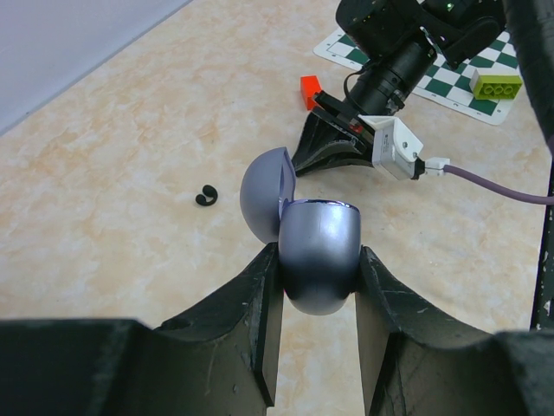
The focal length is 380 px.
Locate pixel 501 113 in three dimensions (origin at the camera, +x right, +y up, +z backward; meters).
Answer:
(0.345, 0.145, -0.538)

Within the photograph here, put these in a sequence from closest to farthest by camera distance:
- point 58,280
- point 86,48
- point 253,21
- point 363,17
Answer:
point 363,17 → point 58,280 → point 86,48 → point 253,21

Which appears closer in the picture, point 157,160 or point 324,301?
point 324,301

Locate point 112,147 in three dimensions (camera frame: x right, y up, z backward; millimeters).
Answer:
(-222, 82, -534)

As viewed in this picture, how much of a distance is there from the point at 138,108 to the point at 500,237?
529mm

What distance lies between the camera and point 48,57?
606 mm

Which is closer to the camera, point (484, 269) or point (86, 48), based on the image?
point (484, 269)

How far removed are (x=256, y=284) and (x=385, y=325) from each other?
0.121 ft

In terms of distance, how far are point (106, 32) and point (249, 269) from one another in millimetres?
700

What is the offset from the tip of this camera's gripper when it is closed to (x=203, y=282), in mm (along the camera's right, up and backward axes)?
(-93, -59, -260)

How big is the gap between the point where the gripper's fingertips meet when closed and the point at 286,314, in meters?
0.25

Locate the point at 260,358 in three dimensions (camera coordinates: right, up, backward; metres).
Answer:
(-0.004, -0.040, -0.100)

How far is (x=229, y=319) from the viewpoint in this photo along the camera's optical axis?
7.9 cm

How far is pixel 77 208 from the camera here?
47.5 centimetres

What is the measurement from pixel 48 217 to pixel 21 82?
0.25 metres

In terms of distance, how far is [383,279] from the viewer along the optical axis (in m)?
0.10

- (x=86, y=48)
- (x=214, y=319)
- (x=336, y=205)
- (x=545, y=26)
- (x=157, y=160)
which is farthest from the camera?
(x=86, y=48)

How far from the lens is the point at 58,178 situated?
50.5 centimetres

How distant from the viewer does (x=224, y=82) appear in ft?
2.00

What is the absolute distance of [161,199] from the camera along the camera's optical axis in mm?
477

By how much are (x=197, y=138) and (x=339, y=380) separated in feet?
1.19

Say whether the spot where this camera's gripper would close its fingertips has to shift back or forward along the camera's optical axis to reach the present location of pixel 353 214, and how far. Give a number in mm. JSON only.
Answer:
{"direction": "back", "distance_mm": 30}

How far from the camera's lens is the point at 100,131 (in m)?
0.55

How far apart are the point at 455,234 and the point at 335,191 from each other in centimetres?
15.4

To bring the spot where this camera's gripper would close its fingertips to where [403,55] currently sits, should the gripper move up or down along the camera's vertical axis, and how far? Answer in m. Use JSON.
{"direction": "up", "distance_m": 0.178}

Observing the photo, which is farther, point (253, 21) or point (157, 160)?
point (253, 21)

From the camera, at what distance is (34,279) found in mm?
423
